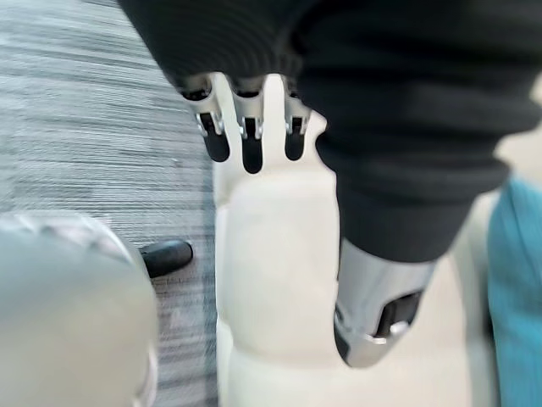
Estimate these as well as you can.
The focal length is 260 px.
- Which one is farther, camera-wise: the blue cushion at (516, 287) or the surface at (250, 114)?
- the blue cushion at (516, 287)
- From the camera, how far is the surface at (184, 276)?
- about 57.0 centimeters
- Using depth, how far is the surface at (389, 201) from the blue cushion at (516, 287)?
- about 29.6 centimeters
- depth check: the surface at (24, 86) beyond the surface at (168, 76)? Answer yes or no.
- yes
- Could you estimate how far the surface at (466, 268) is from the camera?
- about 27.6 centimeters
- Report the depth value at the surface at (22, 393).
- about 13.9 centimeters
